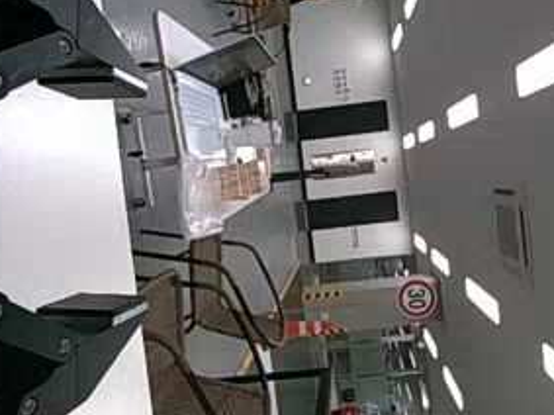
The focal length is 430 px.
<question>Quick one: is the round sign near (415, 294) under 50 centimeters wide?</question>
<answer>yes</answer>
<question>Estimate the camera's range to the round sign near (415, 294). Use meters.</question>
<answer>About 4.862 meters from the camera.</answer>
